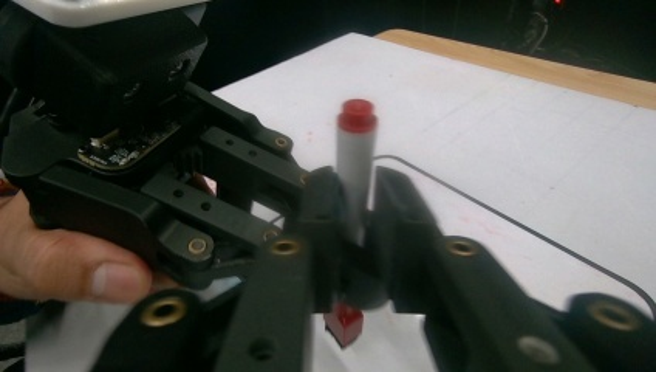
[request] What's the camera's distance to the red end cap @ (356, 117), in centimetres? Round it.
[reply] 9
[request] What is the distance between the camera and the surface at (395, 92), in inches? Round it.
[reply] 15
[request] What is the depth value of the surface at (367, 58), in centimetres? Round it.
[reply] 47
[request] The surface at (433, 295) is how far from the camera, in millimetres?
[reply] 70
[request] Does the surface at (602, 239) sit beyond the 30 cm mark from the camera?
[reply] no
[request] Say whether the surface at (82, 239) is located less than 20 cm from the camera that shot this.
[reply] yes
